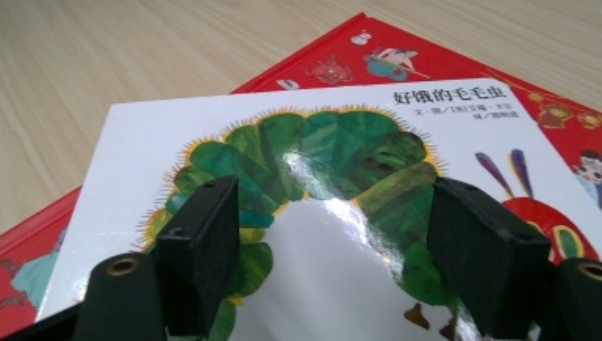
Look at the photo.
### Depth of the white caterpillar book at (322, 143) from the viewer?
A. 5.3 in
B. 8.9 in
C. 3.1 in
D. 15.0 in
A. 5.3 in

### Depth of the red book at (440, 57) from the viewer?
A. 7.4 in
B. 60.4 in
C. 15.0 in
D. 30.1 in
A. 7.4 in

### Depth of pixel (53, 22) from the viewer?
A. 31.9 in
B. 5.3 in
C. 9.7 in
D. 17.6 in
C. 9.7 in

